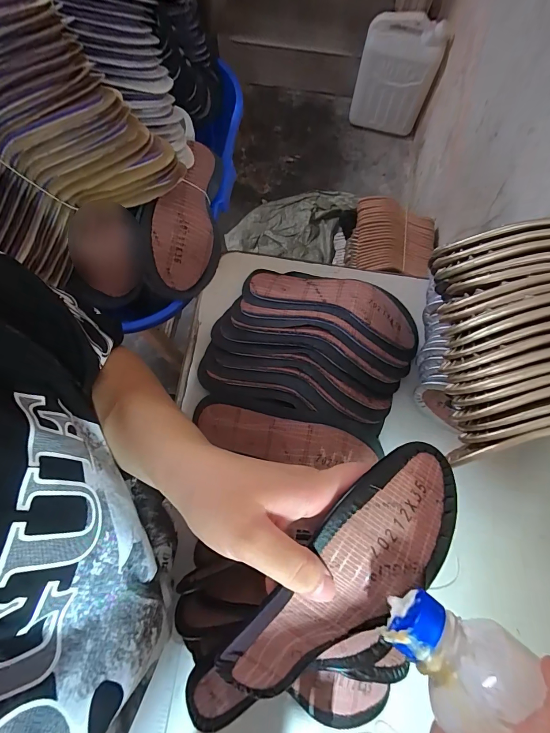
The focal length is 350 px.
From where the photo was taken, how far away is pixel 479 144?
2.713 ft

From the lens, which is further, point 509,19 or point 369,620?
point 509,19

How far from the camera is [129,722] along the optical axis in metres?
0.274

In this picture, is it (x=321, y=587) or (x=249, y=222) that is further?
(x=249, y=222)

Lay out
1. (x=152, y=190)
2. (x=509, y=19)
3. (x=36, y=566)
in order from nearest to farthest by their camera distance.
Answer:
1. (x=36, y=566)
2. (x=152, y=190)
3. (x=509, y=19)

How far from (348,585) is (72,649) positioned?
0.546ft

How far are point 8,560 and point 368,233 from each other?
1.052 m

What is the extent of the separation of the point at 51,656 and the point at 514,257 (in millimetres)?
410

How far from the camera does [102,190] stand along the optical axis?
372mm

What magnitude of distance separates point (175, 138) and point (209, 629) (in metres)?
0.559

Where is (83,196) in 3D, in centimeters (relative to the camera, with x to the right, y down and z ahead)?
(-20.4, -18.1, 37.0)

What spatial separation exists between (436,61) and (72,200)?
1087 mm

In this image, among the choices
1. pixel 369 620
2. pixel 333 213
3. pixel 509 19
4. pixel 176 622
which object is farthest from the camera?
pixel 333 213

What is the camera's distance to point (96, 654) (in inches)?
8.51

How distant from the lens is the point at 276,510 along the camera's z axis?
20.0 centimetres

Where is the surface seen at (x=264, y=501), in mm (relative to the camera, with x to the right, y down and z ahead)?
(-6, 77, 198)

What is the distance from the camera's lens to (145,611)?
10.17 inches

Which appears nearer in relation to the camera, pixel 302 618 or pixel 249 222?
pixel 302 618

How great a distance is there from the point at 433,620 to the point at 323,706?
9.54 inches

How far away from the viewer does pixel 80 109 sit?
1.046 feet

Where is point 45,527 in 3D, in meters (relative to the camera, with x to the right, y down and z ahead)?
(-0.127, 0.089, 0.192)

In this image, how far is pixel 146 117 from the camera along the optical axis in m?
0.415

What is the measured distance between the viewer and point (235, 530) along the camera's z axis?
0.190m
